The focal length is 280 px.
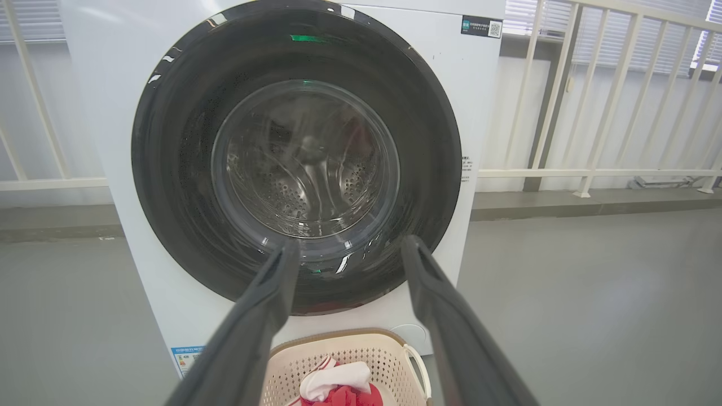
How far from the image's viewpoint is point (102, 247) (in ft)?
3.552

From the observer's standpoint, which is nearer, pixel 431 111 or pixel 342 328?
pixel 431 111

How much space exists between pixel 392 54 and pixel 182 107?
0.280 metres

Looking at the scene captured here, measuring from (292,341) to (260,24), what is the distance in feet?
1.743

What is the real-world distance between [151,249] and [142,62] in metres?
0.280

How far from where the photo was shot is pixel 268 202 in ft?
1.597

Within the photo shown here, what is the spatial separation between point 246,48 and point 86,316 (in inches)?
37.49

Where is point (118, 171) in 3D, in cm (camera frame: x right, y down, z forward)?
(-35.6, -6.8, 38.7)

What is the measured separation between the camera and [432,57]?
0.398m

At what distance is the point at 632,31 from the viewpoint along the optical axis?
1297 mm

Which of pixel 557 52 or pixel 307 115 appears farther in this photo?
pixel 557 52

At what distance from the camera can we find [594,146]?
5.110 feet

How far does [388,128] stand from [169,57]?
294mm

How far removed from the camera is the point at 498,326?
77.9 centimetres

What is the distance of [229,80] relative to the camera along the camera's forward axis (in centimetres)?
34.8

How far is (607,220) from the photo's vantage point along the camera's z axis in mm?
1488

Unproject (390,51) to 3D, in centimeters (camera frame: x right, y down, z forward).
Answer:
(3.5, -21.3, 34.7)

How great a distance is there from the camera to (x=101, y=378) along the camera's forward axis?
60.1cm

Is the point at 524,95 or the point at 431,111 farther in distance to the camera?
the point at 524,95

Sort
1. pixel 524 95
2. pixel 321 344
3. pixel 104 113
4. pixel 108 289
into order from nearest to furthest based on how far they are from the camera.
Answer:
pixel 104 113 < pixel 321 344 < pixel 108 289 < pixel 524 95

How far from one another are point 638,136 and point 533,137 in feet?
2.213

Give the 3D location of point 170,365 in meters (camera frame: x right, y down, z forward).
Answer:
(-0.461, 0.352, 0.638)

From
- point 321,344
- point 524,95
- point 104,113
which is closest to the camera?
point 104,113
